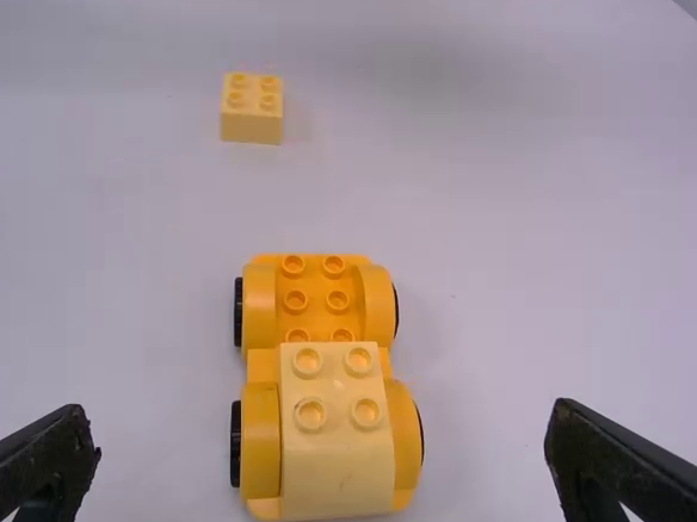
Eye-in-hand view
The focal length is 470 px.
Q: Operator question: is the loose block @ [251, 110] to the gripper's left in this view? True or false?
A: True
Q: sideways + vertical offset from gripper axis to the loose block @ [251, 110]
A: Left by 4cm and up by 4cm
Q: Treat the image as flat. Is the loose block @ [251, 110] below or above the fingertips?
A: Above
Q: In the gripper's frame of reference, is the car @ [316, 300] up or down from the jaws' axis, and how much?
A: Down by 2cm
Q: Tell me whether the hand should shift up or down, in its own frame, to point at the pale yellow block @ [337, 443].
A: Down
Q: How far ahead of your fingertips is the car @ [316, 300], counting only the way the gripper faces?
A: 8cm
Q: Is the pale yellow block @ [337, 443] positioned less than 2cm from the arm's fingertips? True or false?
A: False
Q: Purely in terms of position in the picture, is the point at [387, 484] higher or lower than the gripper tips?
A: Lower
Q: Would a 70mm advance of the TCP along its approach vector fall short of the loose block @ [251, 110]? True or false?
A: True
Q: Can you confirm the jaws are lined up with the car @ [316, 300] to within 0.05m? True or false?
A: True
